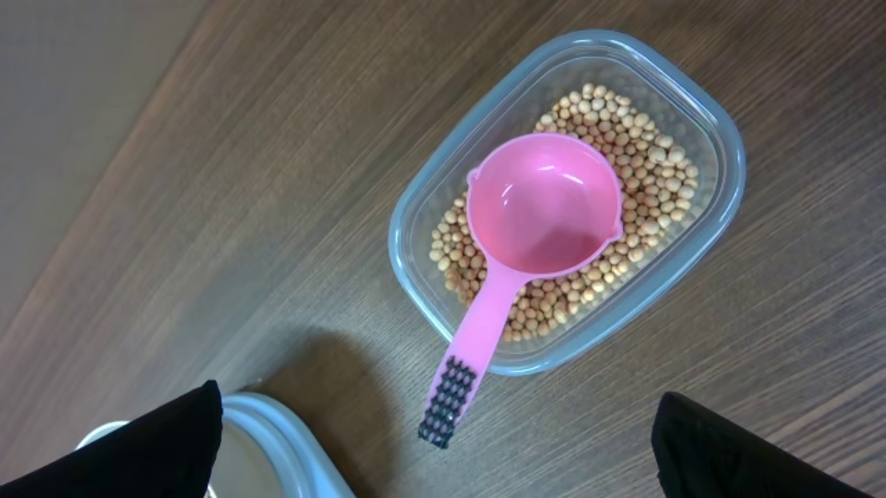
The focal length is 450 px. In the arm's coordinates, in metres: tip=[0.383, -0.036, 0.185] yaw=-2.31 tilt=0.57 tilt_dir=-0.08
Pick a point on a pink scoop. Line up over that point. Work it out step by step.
Pink scoop: at (540, 213)
Going straight down, the gripper lands at: (545, 318)
Error right in the picture ≈ -0.002 m
Error up in the picture ≈ 0.055 m
Picture right, in the arm's axes = (cos(yaw), sin(yaw)) = (cos(-2.31), sin(-2.31)) = (-0.674, -0.739)
Picture up, in the arm's axes = (-sin(yaw), cos(yaw)) = (0.739, -0.674)
Move = error right · picture right + error up · picture up = -0.002 · (-0.674, -0.739) + 0.055 · (0.739, -0.674) = (0.042, -0.036) m
Goal = tip + move = (0.383, -0.036) + (0.042, -0.036) = (0.425, -0.072) m
Distance to move = √(0.042² + (-0.036)²) = 0.055 m
Lined up already (within 0.02 m)? 0.055 ≥ 0.02, so no
